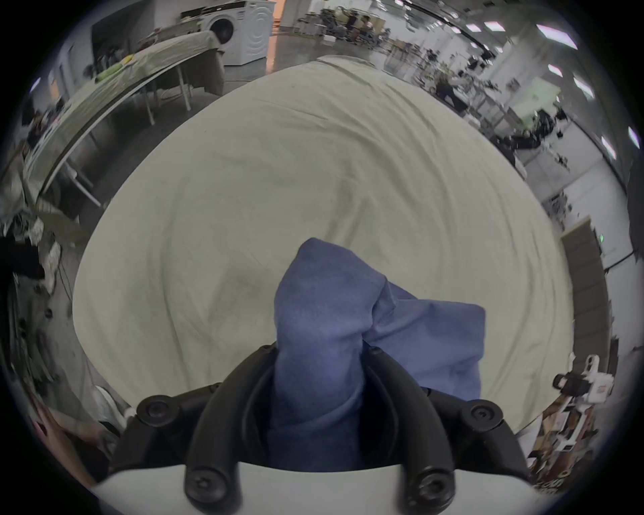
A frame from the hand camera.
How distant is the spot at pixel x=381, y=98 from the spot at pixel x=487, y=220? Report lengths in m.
0.367
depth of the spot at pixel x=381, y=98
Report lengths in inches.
13.4
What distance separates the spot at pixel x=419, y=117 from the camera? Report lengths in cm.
35.0
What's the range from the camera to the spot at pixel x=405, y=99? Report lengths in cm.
39.0
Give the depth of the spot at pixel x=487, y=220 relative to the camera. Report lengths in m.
0.271
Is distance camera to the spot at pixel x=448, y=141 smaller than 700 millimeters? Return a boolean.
true
